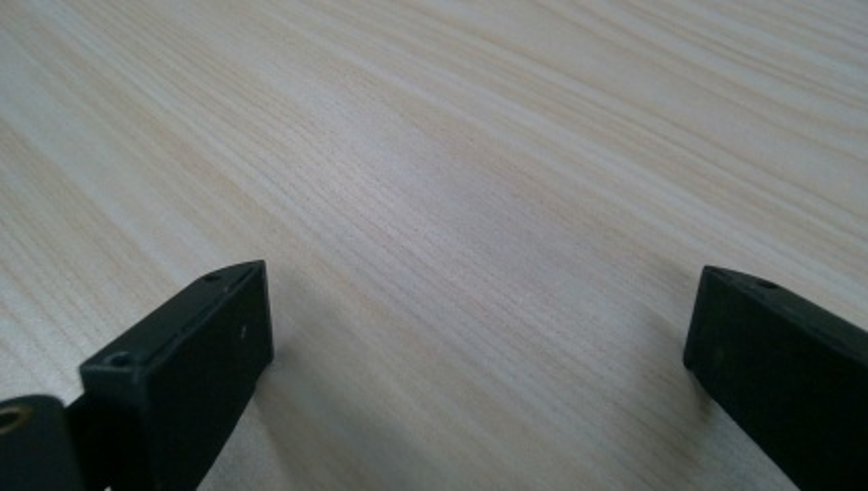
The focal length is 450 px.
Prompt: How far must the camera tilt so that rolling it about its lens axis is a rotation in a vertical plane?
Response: 63°

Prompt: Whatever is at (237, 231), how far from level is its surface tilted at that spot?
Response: 0°

